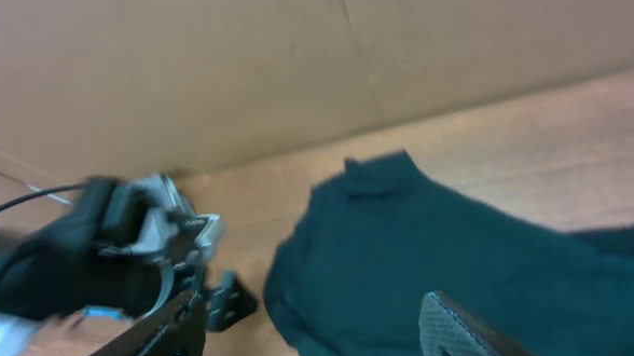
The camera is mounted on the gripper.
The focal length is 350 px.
**Which lies at a shorter distance from the camera: the point at (x=574, y=226) or the point at (x=466, y=167)?**
The point at (x=574, y=226), it seems.

**between the point at (x=177, y=147) and the point at (x=82, y=300) which is further from camera**
That's the point at (x=177, y=147).

**How far does the point at (x=90, y=99) lie from the point of view of this shot? A rough figure will do.**
Approximately 26 inches.

**What's the length of the vector from the point at (x=177, y=147) to the point at (x=82, y=300)? A rough figure will do.**
Estimated: 21 inches.

**Say how far the point at (x=442, y=240) is from the point at (x=574, y=226). A rough figure will do.**
Around 7 inches.

